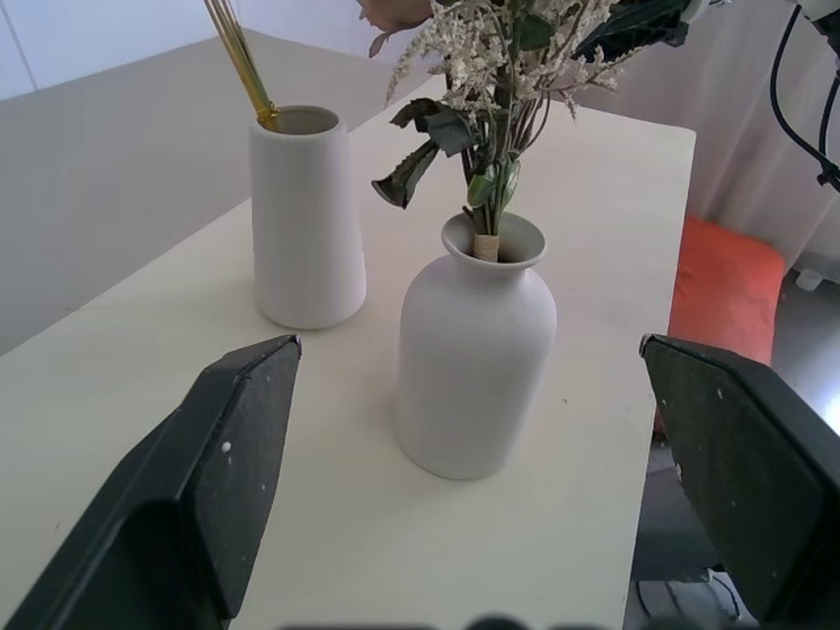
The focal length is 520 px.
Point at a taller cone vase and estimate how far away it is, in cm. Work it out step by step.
Position in the image: (309, 217)
Endpoints: (304, 105), (311, 328)
Apparent size = √((311 - 304)² + (328 - 105)²) = 223 px
True size ≈ 14.6 cm
Depth = focal length · true size / apparent size = 520 · 14.6 / 223 = 34.0 cm
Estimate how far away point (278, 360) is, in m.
0.092
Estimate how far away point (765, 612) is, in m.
0.068
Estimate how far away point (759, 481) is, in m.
0.069
